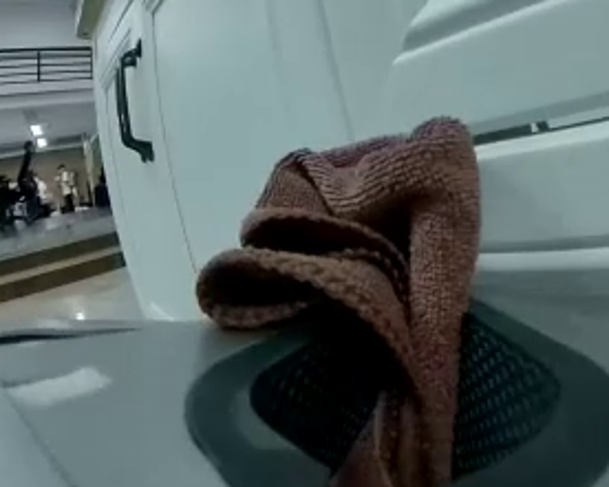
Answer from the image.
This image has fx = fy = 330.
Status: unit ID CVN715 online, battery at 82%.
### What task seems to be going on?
The robot seems to be handling a cloth, perhaps to pick it up or move it.

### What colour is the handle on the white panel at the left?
Black

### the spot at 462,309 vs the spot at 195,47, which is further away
spot at 195,47

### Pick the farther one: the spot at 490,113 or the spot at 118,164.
spot at 118,164

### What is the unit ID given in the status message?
CVN715

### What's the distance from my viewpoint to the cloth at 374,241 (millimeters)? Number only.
90

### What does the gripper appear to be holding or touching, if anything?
A brown cloth

